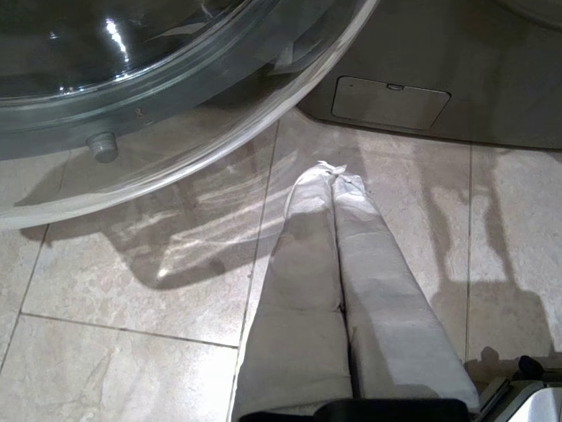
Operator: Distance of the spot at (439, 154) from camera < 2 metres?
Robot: Yes.
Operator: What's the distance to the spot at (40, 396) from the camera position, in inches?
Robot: 24.6 inches.
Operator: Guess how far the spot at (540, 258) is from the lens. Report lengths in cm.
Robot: 68.6 centimetres.
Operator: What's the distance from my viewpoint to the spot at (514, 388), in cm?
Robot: 41.2 centimetres.
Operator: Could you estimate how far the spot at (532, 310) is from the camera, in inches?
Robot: 26.0 inches.
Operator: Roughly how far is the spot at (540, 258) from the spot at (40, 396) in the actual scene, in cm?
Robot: 78.1 centimetres.
